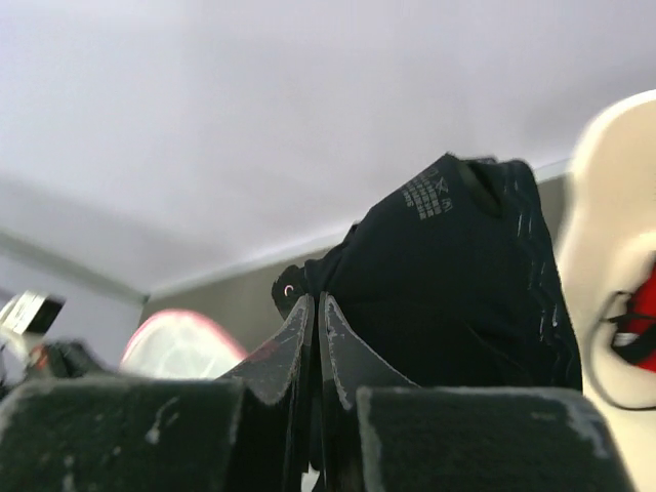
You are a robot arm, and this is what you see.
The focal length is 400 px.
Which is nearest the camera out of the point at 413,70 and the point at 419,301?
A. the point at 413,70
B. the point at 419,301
B
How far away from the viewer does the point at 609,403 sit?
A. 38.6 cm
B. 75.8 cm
A
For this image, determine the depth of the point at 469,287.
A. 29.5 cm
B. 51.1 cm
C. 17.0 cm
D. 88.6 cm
C
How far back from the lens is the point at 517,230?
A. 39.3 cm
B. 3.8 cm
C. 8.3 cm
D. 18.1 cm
D
